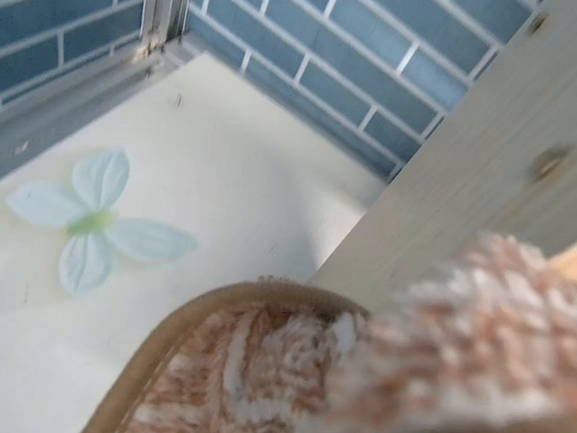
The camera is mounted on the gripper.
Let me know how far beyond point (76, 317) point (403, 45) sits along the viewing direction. Roughly 9.8 centimetres
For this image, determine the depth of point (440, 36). Roughly 35.1 centimetres
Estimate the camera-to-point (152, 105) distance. Roughly 38.8 centimetres
